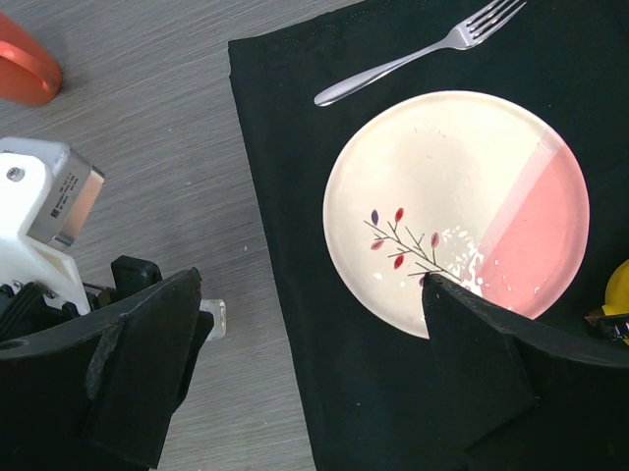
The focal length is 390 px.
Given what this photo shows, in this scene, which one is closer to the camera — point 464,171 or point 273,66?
point 464,171

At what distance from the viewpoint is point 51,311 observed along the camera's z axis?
0.182 metres

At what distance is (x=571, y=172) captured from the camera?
302 mm

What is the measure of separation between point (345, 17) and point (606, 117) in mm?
245

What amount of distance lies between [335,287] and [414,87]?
0.630 feet

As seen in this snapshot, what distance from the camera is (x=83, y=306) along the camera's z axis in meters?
0.178

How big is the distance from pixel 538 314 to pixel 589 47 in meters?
0.230

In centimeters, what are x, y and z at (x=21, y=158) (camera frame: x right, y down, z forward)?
(-11.5, -3.0, 14.9)

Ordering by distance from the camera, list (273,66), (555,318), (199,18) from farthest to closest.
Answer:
(199,18)
(273,66)
(555,318)

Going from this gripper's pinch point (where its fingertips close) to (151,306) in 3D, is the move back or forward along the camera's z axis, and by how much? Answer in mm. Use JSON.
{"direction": "back", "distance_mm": 42}

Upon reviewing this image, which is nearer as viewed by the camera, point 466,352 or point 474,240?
point 466,352

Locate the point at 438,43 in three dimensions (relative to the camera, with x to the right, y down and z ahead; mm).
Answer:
(111, -174, 346)

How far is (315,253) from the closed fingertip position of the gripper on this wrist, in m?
0.190

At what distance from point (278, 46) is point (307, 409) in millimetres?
338

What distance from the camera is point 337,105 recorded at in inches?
14.02

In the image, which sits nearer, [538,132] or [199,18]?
[538,132]

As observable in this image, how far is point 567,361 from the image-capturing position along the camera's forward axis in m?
0.061

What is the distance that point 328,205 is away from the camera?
336 millimetres

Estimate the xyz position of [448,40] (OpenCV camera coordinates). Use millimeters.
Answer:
(120, -176, 345)

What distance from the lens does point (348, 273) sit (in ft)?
1.070

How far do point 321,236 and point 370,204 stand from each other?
0.051 m

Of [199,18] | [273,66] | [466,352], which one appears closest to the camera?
[466,352]

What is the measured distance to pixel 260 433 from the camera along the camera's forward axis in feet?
1.102

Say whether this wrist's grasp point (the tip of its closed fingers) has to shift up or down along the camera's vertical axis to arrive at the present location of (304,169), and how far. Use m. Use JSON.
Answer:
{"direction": "up", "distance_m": 0.078}

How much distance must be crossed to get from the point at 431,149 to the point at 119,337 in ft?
0.976

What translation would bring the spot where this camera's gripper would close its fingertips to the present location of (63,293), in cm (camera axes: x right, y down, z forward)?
(-11.5, 1.0, 2.9)

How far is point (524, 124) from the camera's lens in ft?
1.034
